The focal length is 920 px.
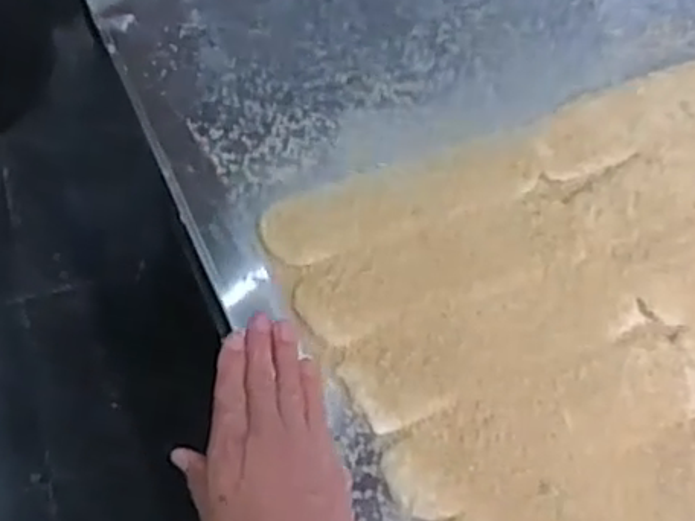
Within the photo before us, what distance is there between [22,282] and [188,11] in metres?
0.894

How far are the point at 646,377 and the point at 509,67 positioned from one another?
0.248 meters

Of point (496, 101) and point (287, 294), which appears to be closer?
point (287, 294)

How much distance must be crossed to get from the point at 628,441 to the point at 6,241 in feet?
3.934

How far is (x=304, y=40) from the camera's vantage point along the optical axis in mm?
715

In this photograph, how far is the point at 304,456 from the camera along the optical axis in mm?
541

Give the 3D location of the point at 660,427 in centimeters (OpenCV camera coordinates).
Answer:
(18.6, 10.1, 59.5)

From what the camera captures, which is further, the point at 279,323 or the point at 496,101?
the point at 496,101

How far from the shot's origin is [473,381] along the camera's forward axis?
59.0 cm

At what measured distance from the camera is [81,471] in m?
1.338

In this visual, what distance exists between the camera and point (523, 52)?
2.357 ft

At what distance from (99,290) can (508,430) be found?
1.005 meters

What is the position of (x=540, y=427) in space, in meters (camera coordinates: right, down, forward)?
(0.113, 0.101, 0.582)

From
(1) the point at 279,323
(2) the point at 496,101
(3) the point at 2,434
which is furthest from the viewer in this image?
(3) the point at 2,434

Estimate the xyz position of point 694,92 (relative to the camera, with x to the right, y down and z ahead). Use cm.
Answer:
(24.7, -12.3, 71.1)

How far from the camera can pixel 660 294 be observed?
63.2 centimetres

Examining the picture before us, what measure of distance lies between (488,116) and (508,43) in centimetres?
7.3

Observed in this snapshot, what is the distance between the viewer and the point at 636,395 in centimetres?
60.2

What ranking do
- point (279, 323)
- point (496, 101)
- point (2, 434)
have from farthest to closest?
point (2, 434) > point (496, 101) > point (279, 323)

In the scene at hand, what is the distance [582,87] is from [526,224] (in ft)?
0.420

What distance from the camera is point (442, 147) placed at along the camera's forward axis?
0.673 meters

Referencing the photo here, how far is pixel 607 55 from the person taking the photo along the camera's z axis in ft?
2.374
